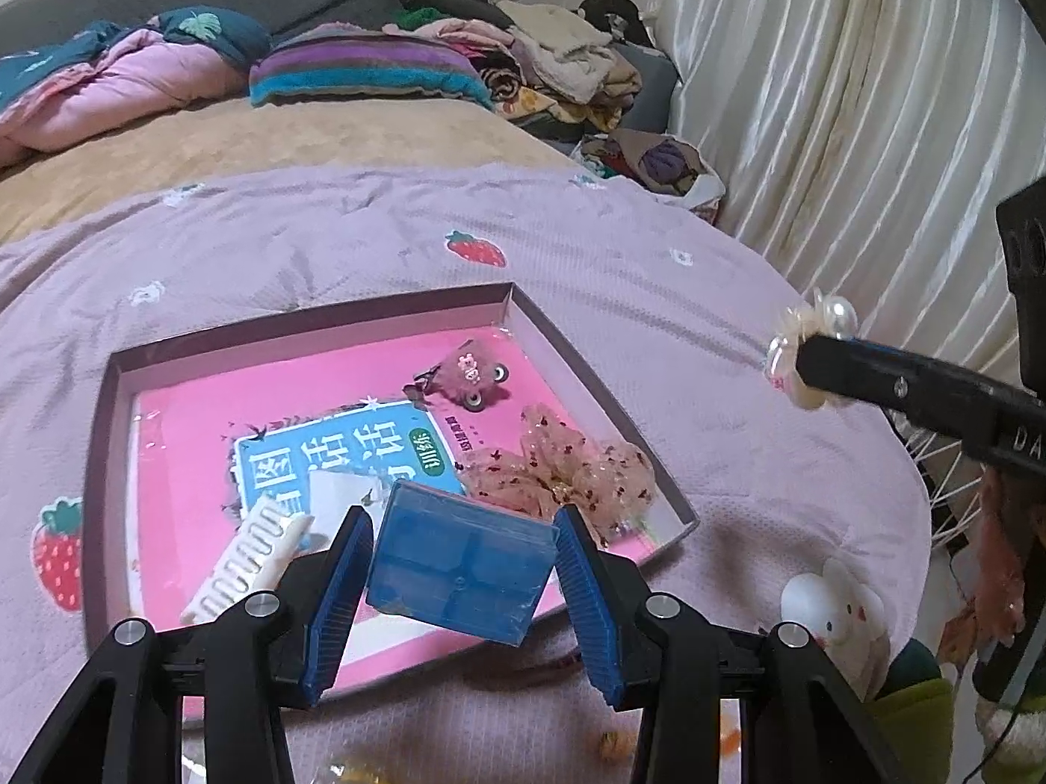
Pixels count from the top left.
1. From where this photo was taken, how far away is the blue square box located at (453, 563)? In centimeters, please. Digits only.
10.0
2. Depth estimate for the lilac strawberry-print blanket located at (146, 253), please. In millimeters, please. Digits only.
353
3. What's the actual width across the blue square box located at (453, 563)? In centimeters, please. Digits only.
4.0
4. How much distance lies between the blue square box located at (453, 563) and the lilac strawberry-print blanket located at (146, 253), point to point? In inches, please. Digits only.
17.1
